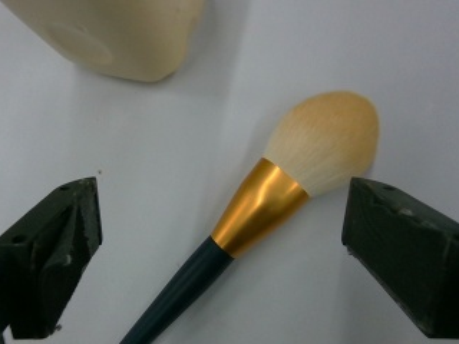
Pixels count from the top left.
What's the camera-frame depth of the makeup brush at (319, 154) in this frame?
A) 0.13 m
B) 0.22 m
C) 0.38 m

A) 0.13 m

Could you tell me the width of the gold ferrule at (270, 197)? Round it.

0.02 m

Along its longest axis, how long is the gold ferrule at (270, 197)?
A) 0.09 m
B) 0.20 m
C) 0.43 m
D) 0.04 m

D) 0.04 m

